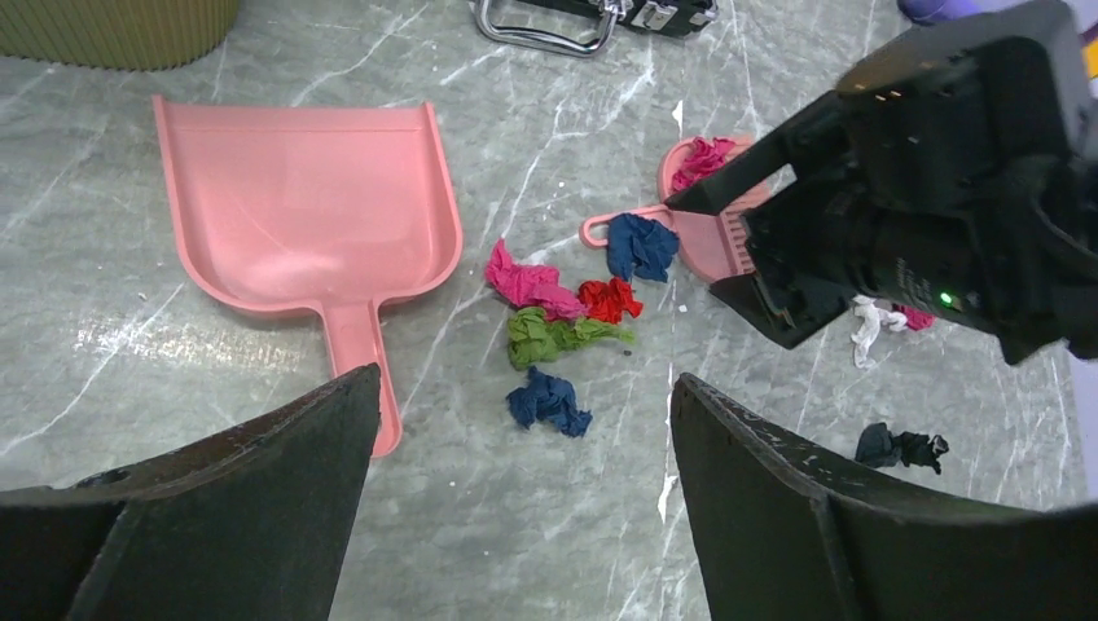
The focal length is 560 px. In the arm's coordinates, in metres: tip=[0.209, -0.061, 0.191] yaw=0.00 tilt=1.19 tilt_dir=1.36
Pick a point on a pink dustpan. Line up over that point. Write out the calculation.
Pink dustpan: pixel (311, 194)
Spot straight below the gripper: (384, 416)
Error right in the image ≈ -0.051 m
Error up in the image ≈ 0.120 m
Image right, in the arm's axes = (cos(yaw), sin(yaw)) = (cos(0.00), sin(0.00)) = (1.000, 0.000)
Image up, in the arm's axes = (-sin(yaw), cos(yaw)) = (0.000, 1.000)
Move = error right × image right + error up × image up = -0.051 × (1.000, 0.000) + 0.120 × (0.000, 1.000) = (-0.051, 0.120) m
New position = tip + move = (0.209, -0.061) + (-0.051, 0.120) = (0.158, 0.059) m
Distance to move = √((-0.051)² + 0.120²) = 0.130 m
Already lined up (within 0.02 m)? 0.130 ≥ 0.02, so no
